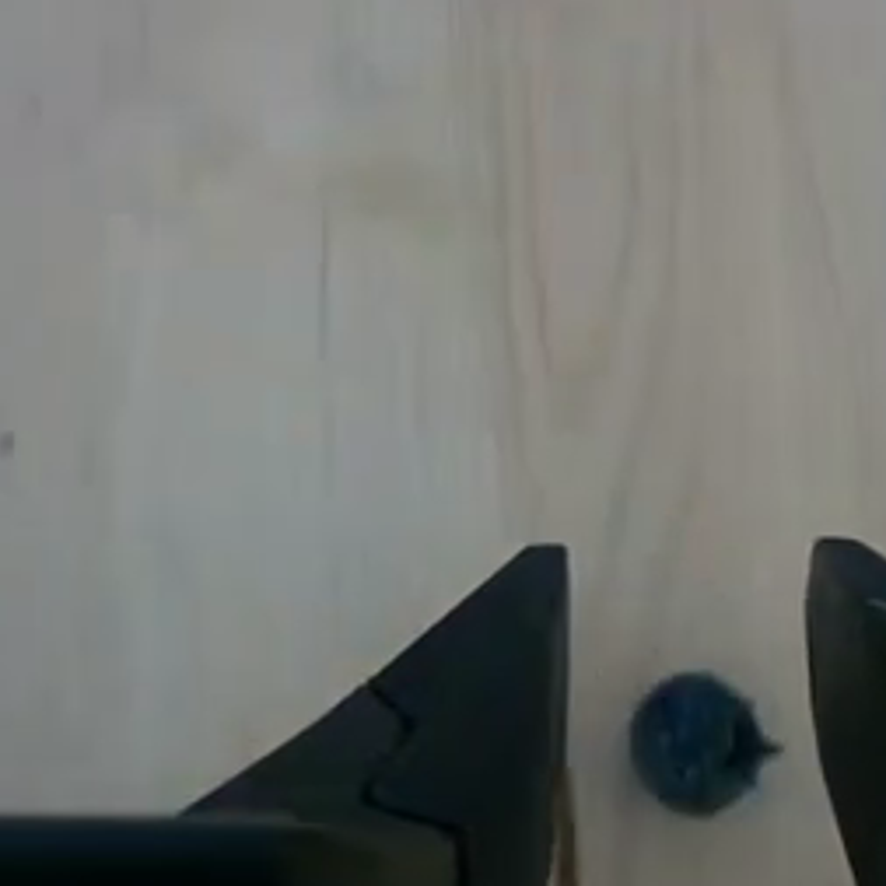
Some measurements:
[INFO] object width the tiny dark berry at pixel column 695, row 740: 1.5 centimetres
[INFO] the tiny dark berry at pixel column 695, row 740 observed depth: 12.6 centimetres
